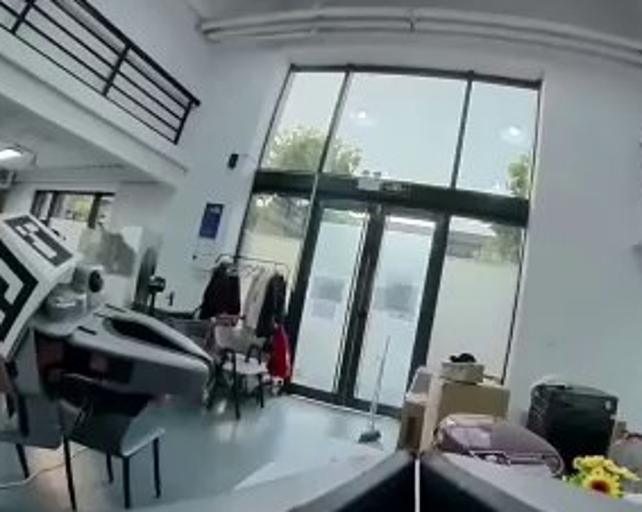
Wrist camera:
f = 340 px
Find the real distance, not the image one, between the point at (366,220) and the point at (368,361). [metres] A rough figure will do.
Approximately 1.6 meters

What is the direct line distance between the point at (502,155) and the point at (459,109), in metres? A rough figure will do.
Approximately 0.8 meters

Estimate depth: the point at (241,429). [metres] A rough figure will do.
Approximately 2.9 meters

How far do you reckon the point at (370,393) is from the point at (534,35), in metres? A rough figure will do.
Approximately 4.7 meters

